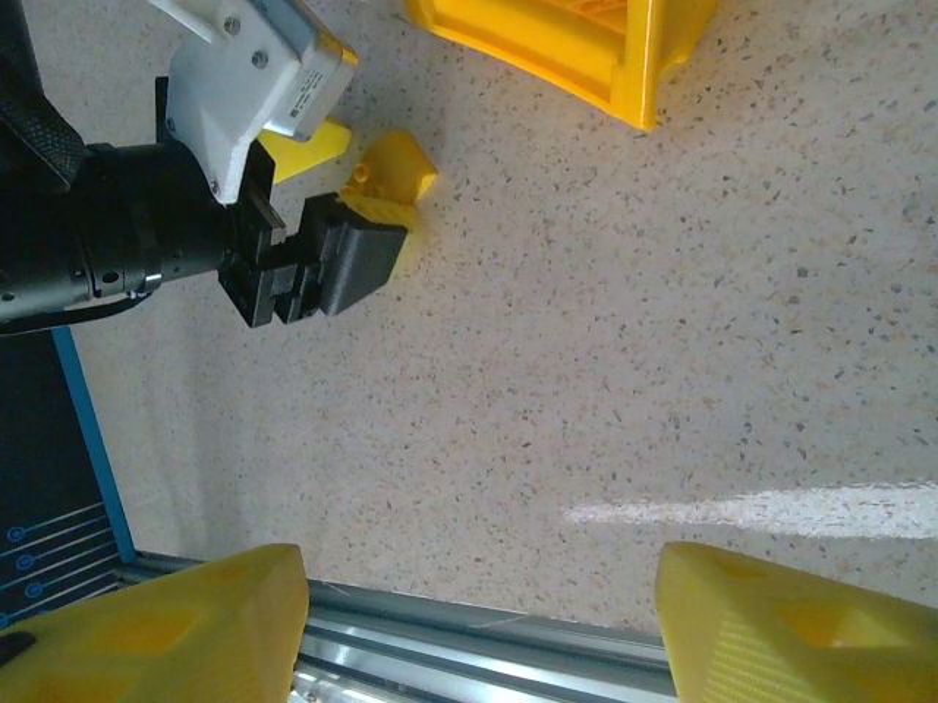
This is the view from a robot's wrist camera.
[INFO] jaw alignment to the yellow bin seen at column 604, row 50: Right by 4.2 cm; up by 8.0 cm.
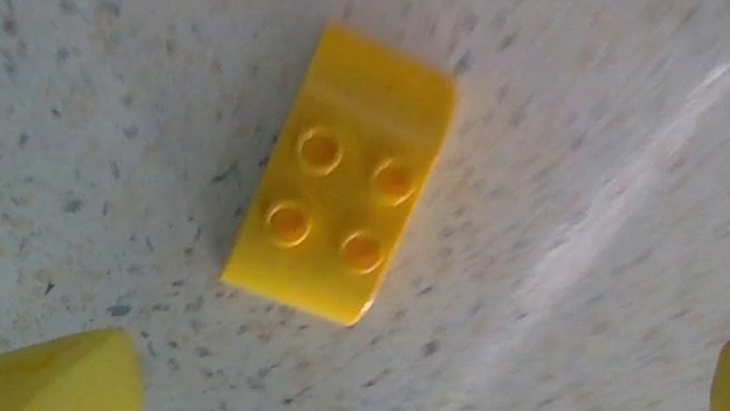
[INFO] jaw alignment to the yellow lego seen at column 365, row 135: Left by 1.3 cm; up by 1.0 cm.
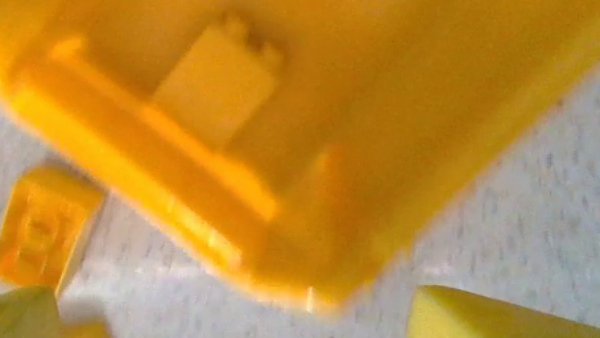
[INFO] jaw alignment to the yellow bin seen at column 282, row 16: Right by 1.9 cm; up by 2.4 cm.
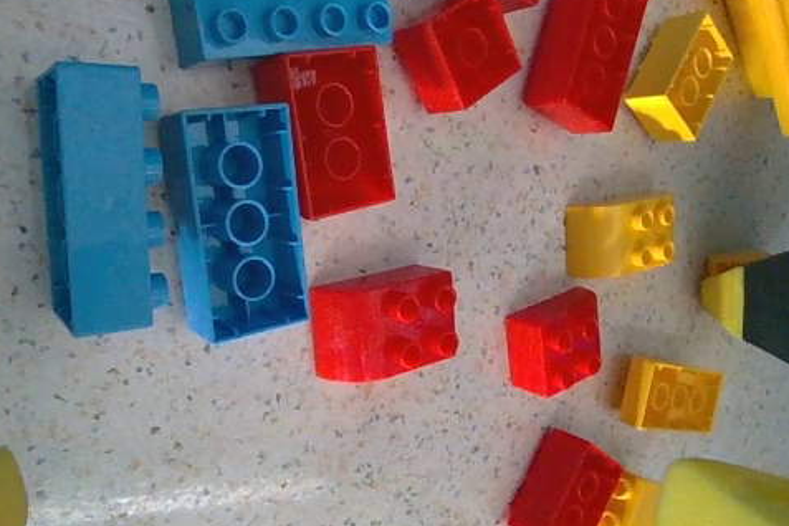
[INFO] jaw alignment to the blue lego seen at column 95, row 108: Left by 5.6 cm; up by 3.5 cm.
